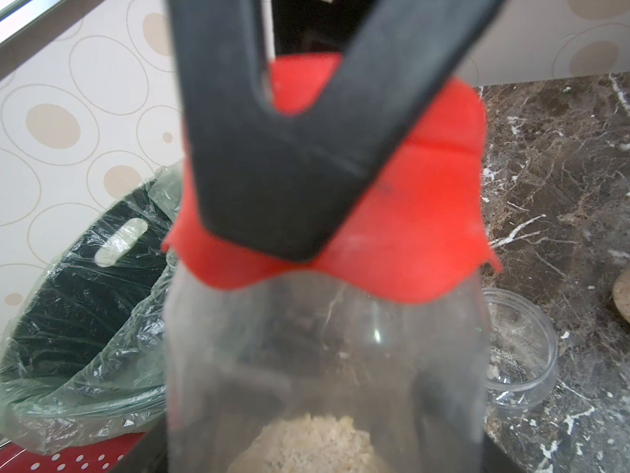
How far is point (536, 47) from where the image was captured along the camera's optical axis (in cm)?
47.3

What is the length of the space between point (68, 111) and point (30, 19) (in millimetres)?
106

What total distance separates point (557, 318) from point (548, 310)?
0.010 meters

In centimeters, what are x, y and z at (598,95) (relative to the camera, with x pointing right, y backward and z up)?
(41.6, -38.6, 19.4)

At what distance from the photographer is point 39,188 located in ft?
1.309

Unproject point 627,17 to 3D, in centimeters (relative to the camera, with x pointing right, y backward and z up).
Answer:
(46.9, -39.6, 30.7)

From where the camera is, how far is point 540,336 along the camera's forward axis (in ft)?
0.878

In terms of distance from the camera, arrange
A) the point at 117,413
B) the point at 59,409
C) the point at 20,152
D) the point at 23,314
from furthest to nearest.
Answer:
the point at 20,152, the point at 23,314, the point at 117,413, the point at 59,409

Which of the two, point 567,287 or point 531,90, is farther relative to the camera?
point 531,90

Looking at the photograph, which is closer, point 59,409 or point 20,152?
point 59,409

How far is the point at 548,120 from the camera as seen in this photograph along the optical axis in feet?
1.315

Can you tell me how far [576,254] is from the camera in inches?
11.50

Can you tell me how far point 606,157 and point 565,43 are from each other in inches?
9.99

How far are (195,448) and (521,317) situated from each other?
33.4cm

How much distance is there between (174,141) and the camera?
0.523m

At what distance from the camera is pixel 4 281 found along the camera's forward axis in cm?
39.2

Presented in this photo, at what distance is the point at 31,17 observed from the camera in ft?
1.104

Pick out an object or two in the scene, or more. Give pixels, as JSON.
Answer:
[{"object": "clear jar", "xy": [325, 360]}]
